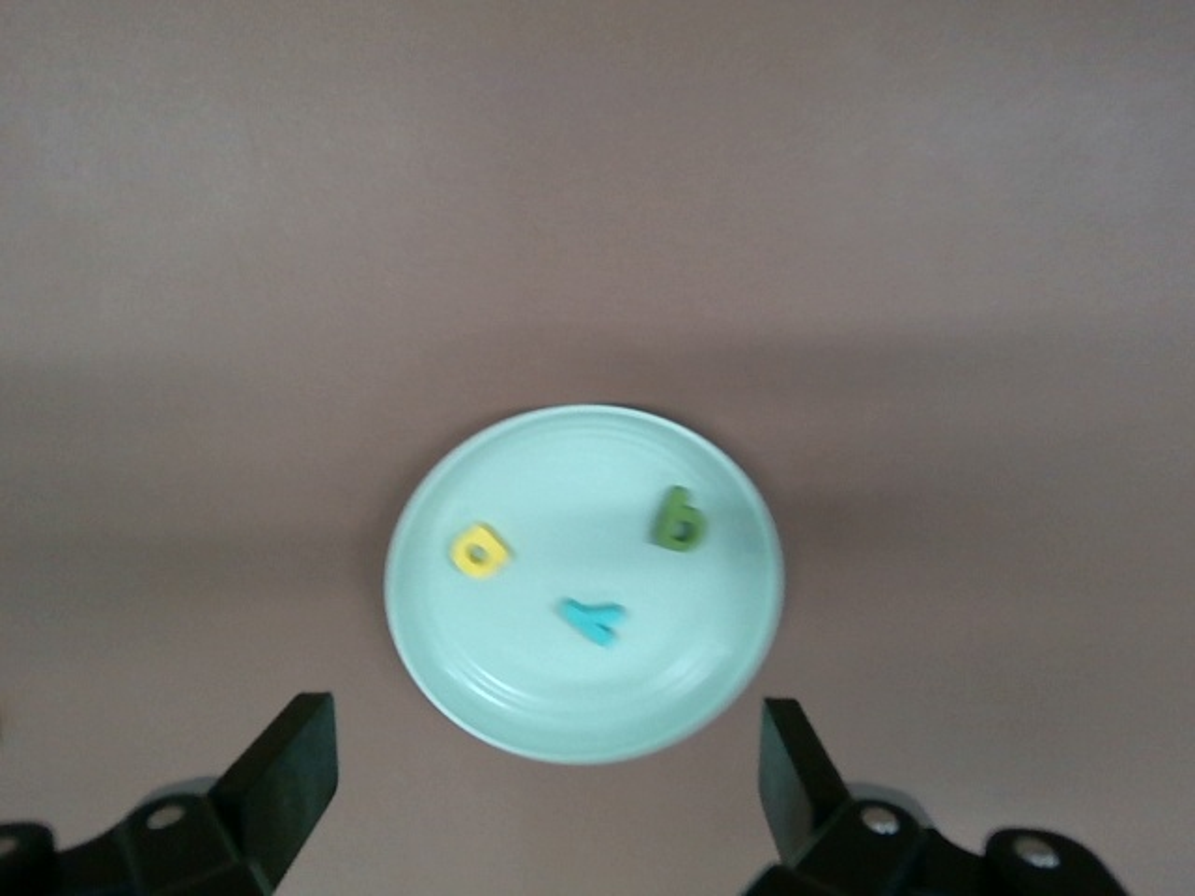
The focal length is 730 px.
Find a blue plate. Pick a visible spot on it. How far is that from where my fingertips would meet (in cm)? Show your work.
Where the fingertips would meet: pixel (554, 714), depth ≈ 16.4 cm
Blue plate: pixel (587, 568), depth ≈ 38.3 cm
Ahead = object depth - fingertip depth = 38.3 - 16.4 = 21.9 cm
Right of the fingertips ≈ 0.3 cm
Down from the fingertips ≈ 0.2 cm
Distance = √(ahead² + right² + down²) = √(21.9² + 0.3² + 0.2²) = 21.9 cm
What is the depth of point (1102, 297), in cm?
36.5
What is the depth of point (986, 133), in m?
0.341
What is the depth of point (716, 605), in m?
0.389
